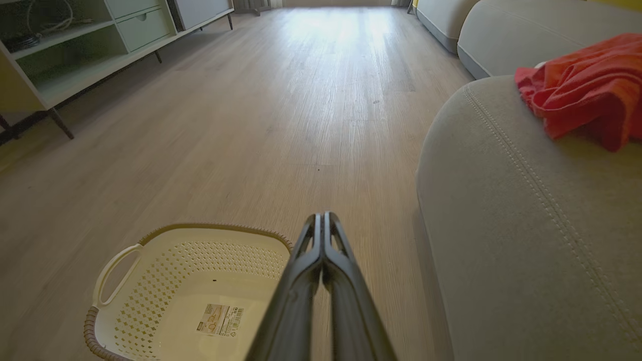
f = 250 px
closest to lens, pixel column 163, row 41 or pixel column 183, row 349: pixel column 183, row 349
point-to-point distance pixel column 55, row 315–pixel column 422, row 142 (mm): 1096
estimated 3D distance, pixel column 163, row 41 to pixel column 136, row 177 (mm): 1052
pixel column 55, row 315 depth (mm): 497
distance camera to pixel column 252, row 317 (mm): 472
